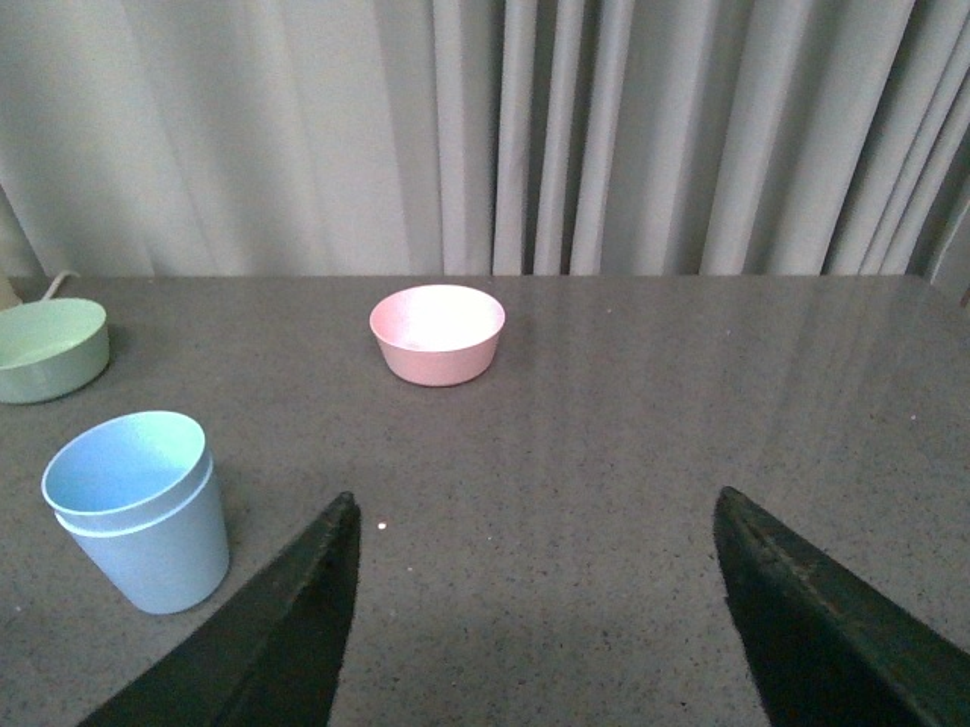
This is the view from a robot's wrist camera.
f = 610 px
the cup at (132, 485) depth along approach from the fingertips ... 19.2cm
lateral correction for the cup at (132, 485) ... Left
